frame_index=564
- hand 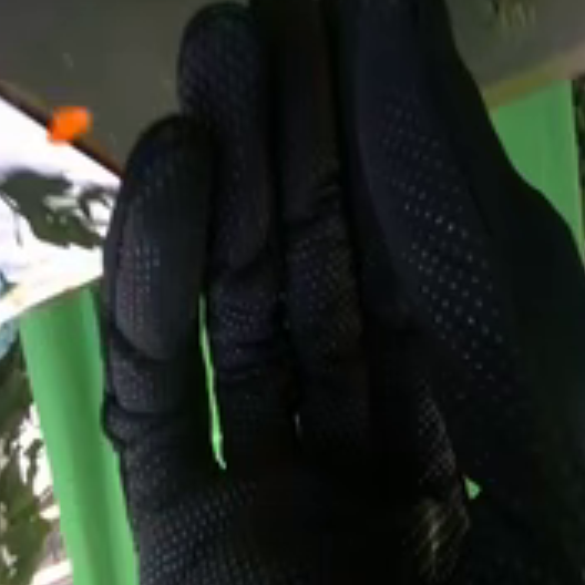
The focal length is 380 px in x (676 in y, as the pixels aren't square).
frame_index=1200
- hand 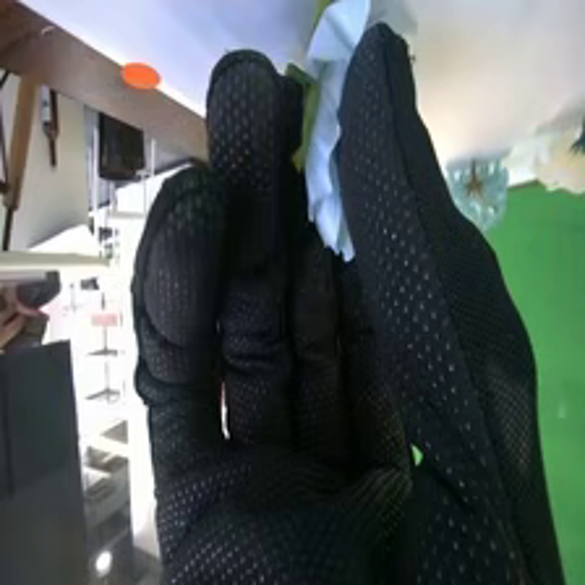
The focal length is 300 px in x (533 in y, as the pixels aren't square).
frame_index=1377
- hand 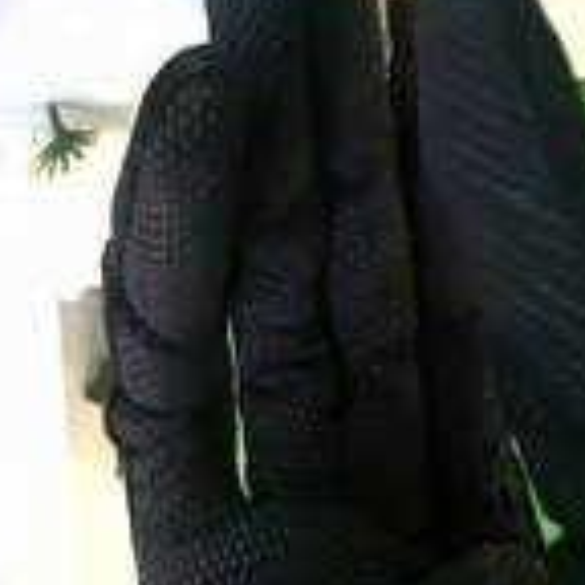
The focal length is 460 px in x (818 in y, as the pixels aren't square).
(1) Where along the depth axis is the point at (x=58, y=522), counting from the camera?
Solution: 3.0 meters from the camera.
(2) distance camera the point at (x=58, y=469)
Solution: It's 3.0 meters away.
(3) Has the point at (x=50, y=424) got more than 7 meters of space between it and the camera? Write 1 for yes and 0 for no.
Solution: 0
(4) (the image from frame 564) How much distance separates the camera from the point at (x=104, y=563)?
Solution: Roughly 1.4 meters.
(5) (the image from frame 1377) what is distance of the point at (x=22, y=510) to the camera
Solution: I'd estimate 3.0 meters.
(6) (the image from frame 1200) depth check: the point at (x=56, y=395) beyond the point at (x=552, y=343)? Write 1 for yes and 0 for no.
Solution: 0
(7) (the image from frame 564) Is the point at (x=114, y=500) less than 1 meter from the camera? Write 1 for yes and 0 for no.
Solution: 0
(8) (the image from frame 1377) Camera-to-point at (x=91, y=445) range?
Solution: It's 3.1 meters away.
